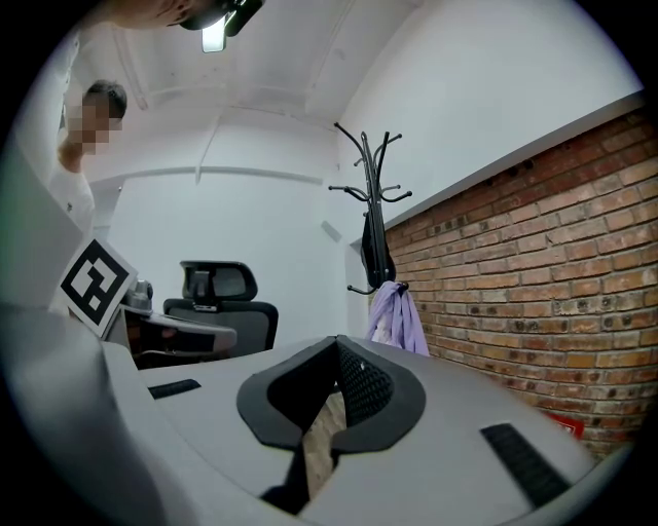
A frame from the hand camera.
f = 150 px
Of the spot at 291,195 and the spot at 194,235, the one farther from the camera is the spot at 291,195.
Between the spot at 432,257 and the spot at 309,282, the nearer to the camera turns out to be the spot at 432,257.
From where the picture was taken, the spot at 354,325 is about 1.23 m away.
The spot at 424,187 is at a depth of 0.63 m.
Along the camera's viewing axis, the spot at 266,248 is 1.22 m out.
